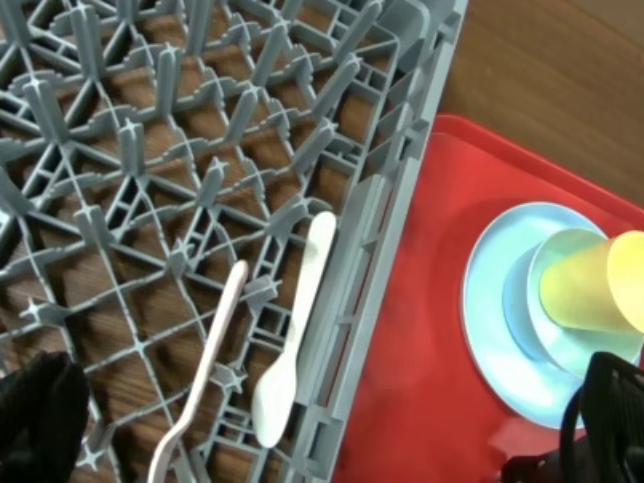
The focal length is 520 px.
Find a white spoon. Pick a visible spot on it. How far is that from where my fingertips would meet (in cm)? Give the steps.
Where the fingertips would meet: pixel (330, 380), depth ≈ 9.5 cm
White spoon: pixel (278, 381), depth ≈ 33.0 cm
Forward = object depth − fingertip depth = 33.0 − 9.5 = 23.5 cm
Right of the fingertips ≈ -3.5 cm
Down from the fingertips ≈ 8.4 cm
Distance = √(forward² + right² + down²) = √(23.5² + (-3.5)² + 8.4²) = 25.2 cm
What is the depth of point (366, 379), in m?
0.380
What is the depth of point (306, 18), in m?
0.441
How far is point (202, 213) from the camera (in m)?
0.362
